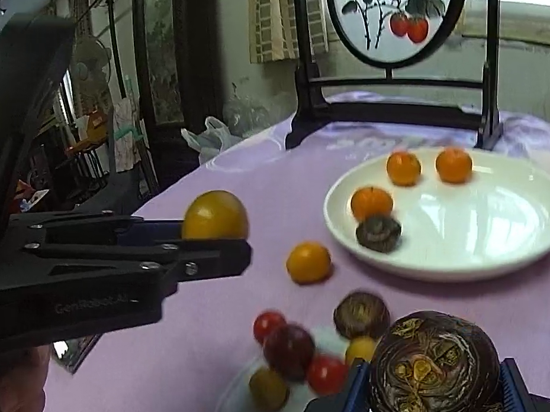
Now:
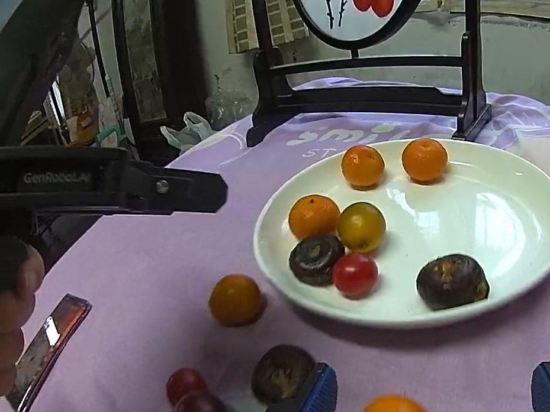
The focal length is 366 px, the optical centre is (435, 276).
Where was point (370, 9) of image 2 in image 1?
[406, 36]
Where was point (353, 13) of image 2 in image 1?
[389, 37]
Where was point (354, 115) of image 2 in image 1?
[383, 126]
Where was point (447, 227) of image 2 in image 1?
[475, 216]
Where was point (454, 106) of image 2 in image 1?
[475, 123]
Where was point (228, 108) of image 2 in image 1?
[245, 115]
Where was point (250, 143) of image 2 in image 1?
[289, 146]
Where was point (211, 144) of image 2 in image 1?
[249, 145]
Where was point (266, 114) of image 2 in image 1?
[303, 121]
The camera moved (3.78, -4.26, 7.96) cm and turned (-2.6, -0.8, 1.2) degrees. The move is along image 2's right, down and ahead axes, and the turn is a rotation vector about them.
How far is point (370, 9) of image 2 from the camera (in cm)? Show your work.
In image 1: (406, 36)
Lens distortion: too large to triangulate
Estimated depth ≈ 37.1 cm
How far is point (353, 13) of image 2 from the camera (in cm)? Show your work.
In image 1: (389, 37)
Lens distortion: too large to triangulate
Estimated depth ≈ 39.1 cm
